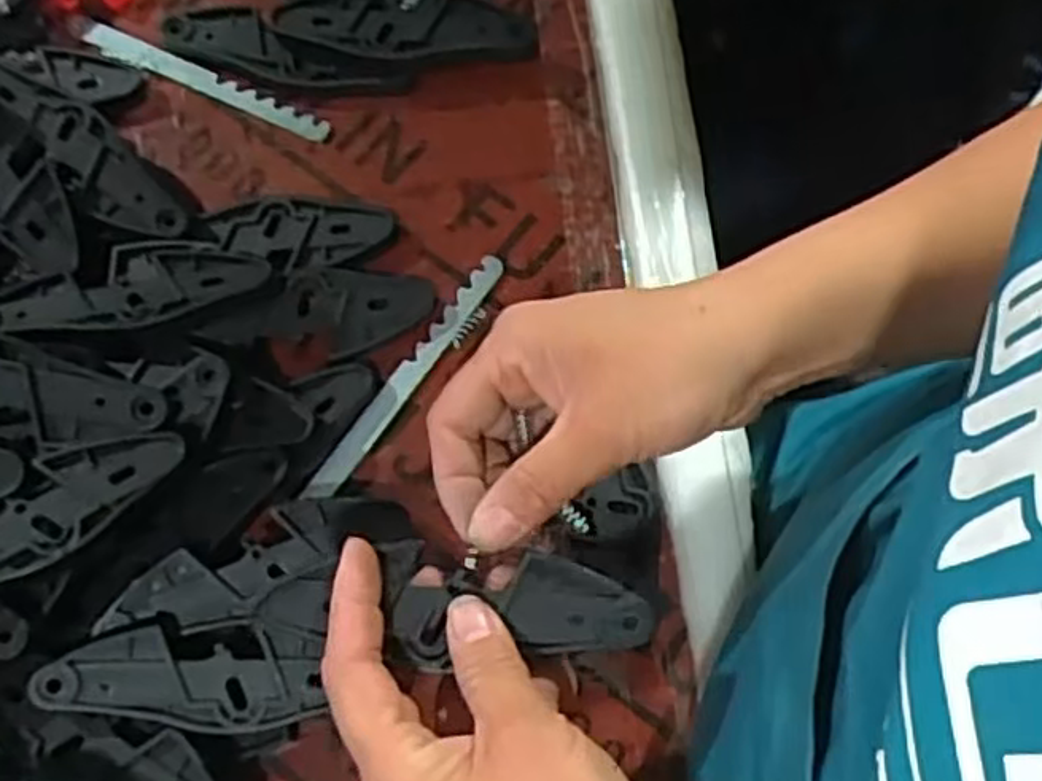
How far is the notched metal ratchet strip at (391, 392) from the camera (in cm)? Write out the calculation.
Edge pixels: (502, 261), (312, 499)
True span ≈ 14.0 cm
Apparent span = √((502 − 312)² + (499 − 261)²) = 305 px
Focal length ≈ 1010 px
Distance = focal length × true span ÷ apparent span = 1010 × 14.0 ÷ 305 = 46.4 cm
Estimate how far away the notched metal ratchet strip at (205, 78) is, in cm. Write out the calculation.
Edge pixels: (84, 31), (329, 138)
True span ≈ 13.6 cm
Apparent span = √((329 − 84)² + (138 − 31)²) = 267 px
Distance = focal length × true span ÷ apparent span = 1010 × 13.6 ÷ 267 = 51.4 cm
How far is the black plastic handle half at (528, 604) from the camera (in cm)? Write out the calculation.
Edge pixels: (388, 631), (652, 606)
True span ≈ 8.9 cm
Apparent span = √((652 − 388)² + (631 − 606)²) = 265 px
Distance = focal length × true span ÷ apparent span = 1010 × 8.9 ÷ 265 = 33.9 cm
